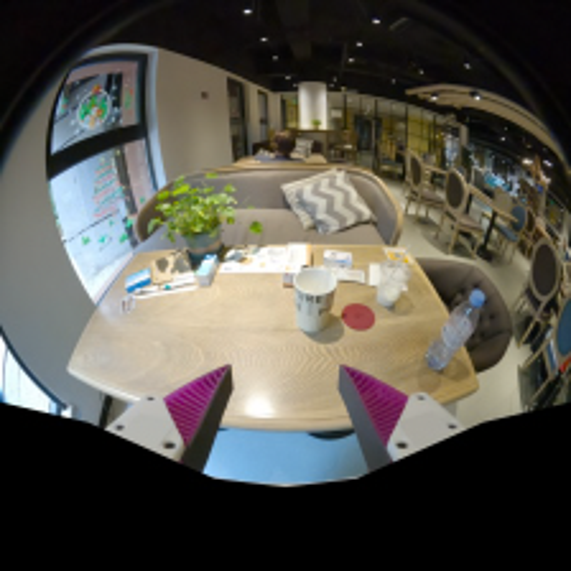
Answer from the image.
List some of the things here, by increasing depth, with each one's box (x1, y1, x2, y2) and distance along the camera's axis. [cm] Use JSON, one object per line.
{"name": "clear plastic water bottle", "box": [426, 288, 487, 370], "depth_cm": 32.4}
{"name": "white paper cup", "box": [293, 268, 336, 334], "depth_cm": 51.1}
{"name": "red round coaster", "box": [342, 303, 375, 331], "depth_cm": 54.7}
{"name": "green potted plant", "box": [148, 176, 263, 263], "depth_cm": 62.6}
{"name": "blue and white box", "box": [125, 268, 153, 293], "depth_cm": 63.8}
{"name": "blue and white box", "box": [196, 255, 219, 286], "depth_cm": 66.3}
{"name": "blue and white box", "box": [324, 250, 352, 270], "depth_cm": 71.7}
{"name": "zigzag patterned pillow", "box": [298, 173, 375, 235], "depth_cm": 133.6}
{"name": "zigzag patterned pillow", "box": [280, 168, 336, 229], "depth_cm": 146.6}
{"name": "gray sofa", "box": [135, 163, 403, 252], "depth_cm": 157.5}
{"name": "wooden dining chair", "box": [436, 168, 484, 257], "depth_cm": 172.3}
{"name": "wooden dining chair", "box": [405, 153, 444, 219], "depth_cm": 244.0}
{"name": "zigzag patterned pillow", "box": [291, 138, 314, 158], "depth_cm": 319.8}

